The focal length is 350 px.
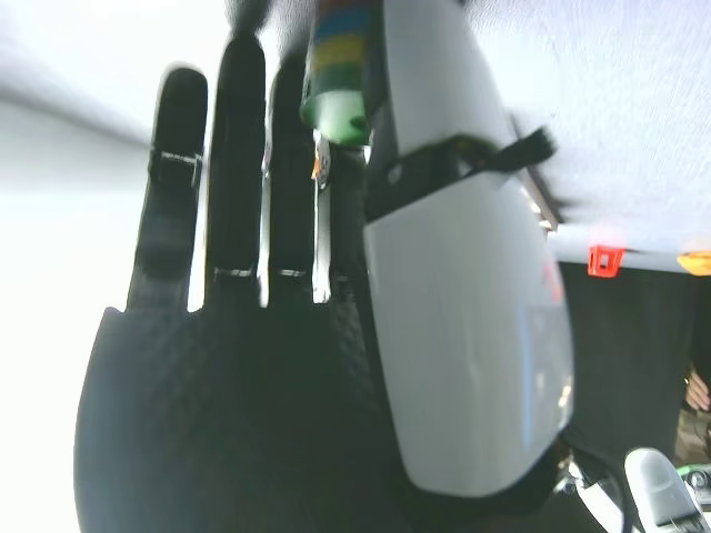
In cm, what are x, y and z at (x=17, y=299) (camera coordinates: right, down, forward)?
(-26.8, 1.8, 26.3)

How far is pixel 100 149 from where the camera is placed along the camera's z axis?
29.6cm

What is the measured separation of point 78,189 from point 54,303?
0.322ft

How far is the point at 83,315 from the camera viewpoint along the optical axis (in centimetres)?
30.2

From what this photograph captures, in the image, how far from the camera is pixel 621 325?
79.7cm

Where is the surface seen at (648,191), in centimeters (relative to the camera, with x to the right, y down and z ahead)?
(19.6, -5.8, 23.0)

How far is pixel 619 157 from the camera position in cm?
18.5

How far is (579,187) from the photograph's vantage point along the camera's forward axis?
0.245 metres

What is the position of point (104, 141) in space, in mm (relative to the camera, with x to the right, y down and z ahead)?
(-222, -118, 298)

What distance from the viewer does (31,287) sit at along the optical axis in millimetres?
270

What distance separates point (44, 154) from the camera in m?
0.265

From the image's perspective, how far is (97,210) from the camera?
30.1 centimetres

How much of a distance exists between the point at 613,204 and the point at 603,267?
11.26 inches

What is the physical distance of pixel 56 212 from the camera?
27.7 centimetres

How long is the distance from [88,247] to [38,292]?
0.170 feet

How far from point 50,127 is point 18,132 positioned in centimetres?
2.2

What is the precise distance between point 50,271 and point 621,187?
438 millimetres
